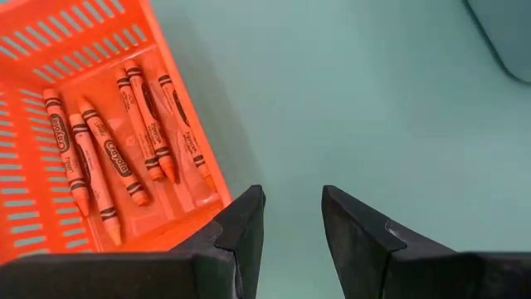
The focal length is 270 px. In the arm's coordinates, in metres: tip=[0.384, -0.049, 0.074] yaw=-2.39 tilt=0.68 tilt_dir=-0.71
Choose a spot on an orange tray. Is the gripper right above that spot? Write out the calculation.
Orange tray: at (70, 38)
Spot straight below the gripper: (293, 215)
Error right in the image ≈ -0.134 m
Error up in the image ≈ 0.104 m
Image right, in the arm's axes = (cos(yaw), sin(yaw)) = (cos(-2.39), sin(-2.39)) = (-0.731, -0.683)
Image up, in the arm's axes = (-sin(yaw), cos(yaw)) = (0.683, -0.731)
Move = error right · image right + error up · image up = -0.134 · (-0.731, -0.683) + 0.104 · (0.683, -0.731) = (0.169, 0.015) m
New position = tip + move = (0.384, -0.049) + (0.169, 0.015) = (0.553, -0.034) m
Distance to move = √(0.169² + 0.015²) = 0.170 m
Lined up (within 0.02 m)? 0.170 ≥ 0.02, so no
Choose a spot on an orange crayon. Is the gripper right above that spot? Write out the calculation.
Orange crayon: at (96, 124)
Spot straight below the gripper: (293, 215)
Error right in the image ≈ -0.130 m
Error up in the image ≈ 0.059 m
Image right, in the arm's axes = (cos(yaw), sin(yaw)) = (cos(-2.39), sin(-2.39)) = (-0.731, -0.683)
Image up, in the arm's axes = (-sin(yaw), cos(yaw)) = (0.683, -0.731)
Move = error right · image right + error up · image up = -0.130 · (-0.731, -0.683) + 0.059 · (0.683, -0.731) = (0.135, 0.046) m
New position = tip + move = (0.384, -0.049) + (0.135, 0.046) = (0.519, -0.003) m
Distance to move = √(0.135² + 0.046²) = 0.143 m
Lined up (within 0.02 m)? 0.143 ≥ 0.02, so no
